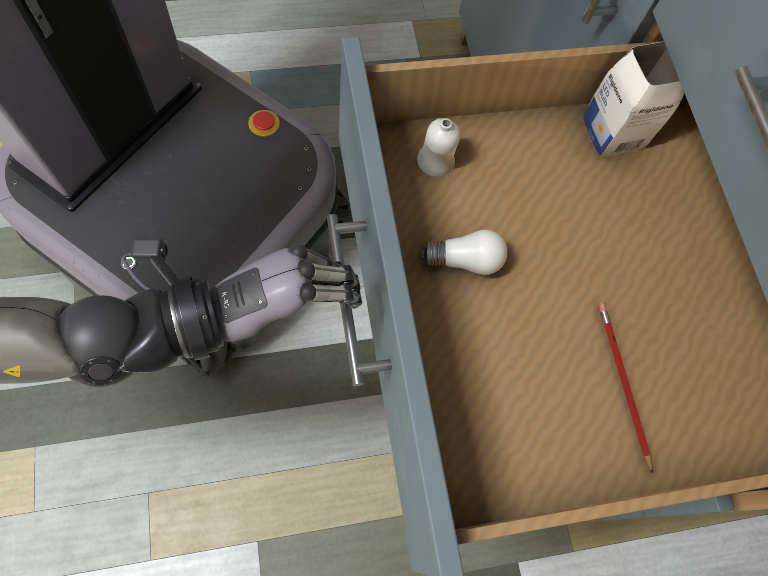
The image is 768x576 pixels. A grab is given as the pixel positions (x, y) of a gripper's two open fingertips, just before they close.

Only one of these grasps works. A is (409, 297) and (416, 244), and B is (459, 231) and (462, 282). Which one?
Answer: B

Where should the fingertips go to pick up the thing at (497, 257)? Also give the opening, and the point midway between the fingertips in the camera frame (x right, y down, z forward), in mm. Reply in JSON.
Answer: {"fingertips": [[461, 281], [463, 229]], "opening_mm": 59, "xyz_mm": [82, -34, 682]}

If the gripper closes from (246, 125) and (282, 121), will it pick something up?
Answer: Yes

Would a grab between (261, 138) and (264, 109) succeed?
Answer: Yes

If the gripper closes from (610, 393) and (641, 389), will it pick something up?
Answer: Yes

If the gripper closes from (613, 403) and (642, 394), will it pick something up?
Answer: Yes

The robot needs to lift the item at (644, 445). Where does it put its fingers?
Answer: [[602, 391], [646, 385]]

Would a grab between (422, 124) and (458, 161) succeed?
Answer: Yes

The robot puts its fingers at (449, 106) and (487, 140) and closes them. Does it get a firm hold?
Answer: No

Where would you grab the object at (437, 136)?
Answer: [[415, 135], [465, 149]]

